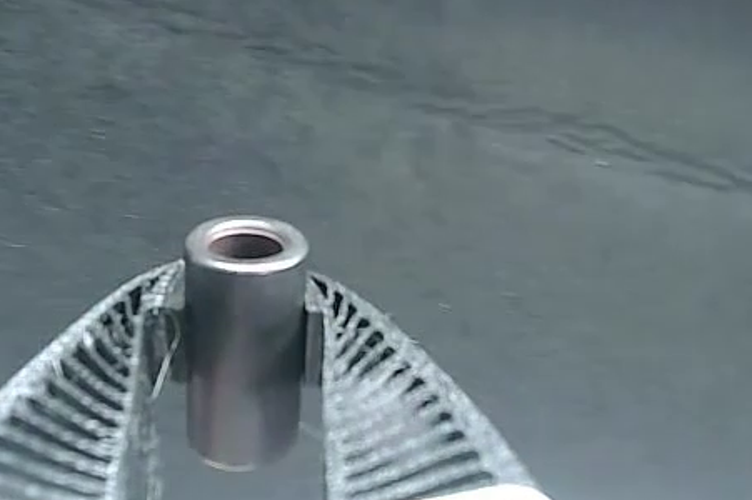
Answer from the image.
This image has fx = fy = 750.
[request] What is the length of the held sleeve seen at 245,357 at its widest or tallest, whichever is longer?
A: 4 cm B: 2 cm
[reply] A: 4 cm
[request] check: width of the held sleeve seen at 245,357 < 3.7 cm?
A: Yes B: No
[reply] A: Yes
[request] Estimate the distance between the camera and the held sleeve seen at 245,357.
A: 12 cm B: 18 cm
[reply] A: 12 cm
